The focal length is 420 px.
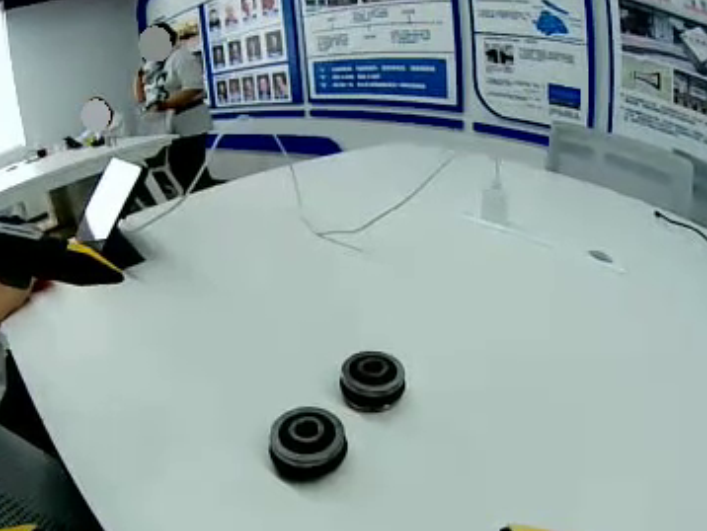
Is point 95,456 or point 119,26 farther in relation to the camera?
point 119,26

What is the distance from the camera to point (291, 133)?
10.014 ft

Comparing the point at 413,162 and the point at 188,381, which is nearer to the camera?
the point at 188,381

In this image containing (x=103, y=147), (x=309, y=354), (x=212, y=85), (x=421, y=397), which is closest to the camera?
(x=421, y=397)

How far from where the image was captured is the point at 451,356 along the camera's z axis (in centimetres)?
30.8

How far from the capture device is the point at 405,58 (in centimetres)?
228.4

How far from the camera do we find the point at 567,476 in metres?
0.202

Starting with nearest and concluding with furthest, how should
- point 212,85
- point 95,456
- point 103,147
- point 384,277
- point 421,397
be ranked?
point 95,456, point 421,397, point 384,277, point 103,147, point 212,85

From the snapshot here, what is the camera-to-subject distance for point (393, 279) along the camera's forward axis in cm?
42.3

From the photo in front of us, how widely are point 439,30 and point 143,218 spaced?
6.888ft

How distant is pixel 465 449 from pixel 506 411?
0.048m

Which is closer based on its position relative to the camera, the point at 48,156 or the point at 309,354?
the point at 309,354

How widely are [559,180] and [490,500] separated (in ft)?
3.118

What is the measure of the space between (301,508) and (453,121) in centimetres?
241.1

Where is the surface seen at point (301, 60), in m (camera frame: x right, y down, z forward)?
(-0.302, -1.475, 2.716)

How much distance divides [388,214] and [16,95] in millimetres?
4411

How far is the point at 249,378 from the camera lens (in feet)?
0.915

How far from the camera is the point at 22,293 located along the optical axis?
0.380 metres

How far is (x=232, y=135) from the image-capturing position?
3.414 meters

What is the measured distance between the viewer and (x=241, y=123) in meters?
3.298

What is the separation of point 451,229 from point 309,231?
0.629 feet

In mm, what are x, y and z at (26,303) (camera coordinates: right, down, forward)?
(-381, 29, 383)

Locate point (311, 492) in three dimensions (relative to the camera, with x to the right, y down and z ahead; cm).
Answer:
(-1.9, 11.8, 19.4)
